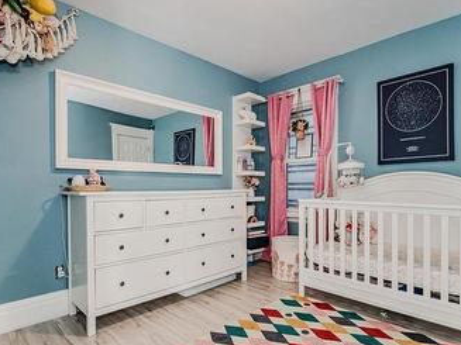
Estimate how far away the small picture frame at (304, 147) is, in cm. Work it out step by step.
Edge pixels: (307, 134), (307, 158)
Physical size ≈ 29.7 cm
Size in pixels = 158 - 134 = 24 px
Focal length ≈ 270 px
Distance from the camera = focal length · physical size / size in pixels = 270 · 29.7 / 24 = 334.1 cm
